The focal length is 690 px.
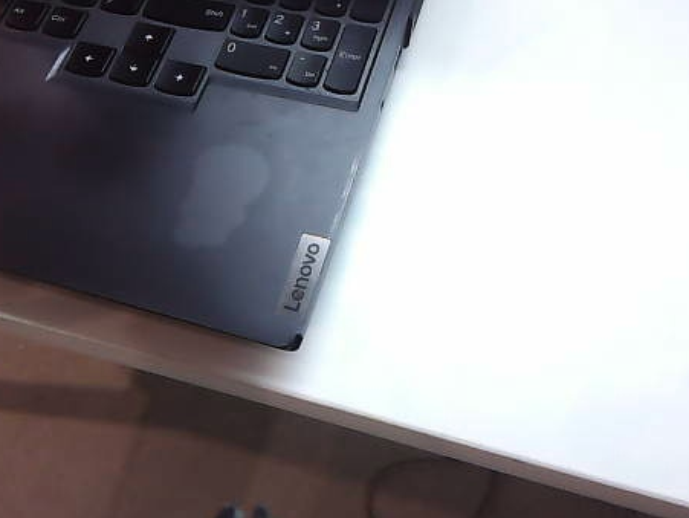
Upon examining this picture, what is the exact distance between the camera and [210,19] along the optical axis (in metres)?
0.29

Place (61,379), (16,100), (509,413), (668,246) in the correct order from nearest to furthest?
(509,413) → (668,246) → (16,100) → (61,379)

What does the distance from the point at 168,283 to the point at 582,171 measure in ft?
0.52

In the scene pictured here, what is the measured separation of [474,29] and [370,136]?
82 millimetres

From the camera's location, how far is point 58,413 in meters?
1.00

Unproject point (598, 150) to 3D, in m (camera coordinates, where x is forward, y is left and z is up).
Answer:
(0.272, -0.097, 0.042)

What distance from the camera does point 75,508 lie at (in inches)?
37.05

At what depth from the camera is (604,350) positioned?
0.24m

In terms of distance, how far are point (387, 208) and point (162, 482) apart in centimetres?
80.2

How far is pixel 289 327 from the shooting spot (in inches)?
8.92

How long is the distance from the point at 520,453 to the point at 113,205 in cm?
16.4

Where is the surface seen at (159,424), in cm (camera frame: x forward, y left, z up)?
(98.2, 26.3, -23.4)

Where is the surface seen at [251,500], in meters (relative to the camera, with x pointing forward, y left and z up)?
(0.933, 0.125, -0.322)

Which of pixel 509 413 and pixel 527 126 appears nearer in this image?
pixel 509 413

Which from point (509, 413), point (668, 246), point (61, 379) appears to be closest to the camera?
point (509, 413)

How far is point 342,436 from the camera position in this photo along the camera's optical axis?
3.158 ft

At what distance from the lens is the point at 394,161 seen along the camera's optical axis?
0.28 metres

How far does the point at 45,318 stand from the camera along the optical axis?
0.830ft

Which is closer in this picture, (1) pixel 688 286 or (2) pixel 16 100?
(1) pixel 688 286

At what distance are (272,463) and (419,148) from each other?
759 mm

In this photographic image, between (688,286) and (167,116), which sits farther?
(167,116)

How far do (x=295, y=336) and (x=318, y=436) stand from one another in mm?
770

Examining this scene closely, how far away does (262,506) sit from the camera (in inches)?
36.65
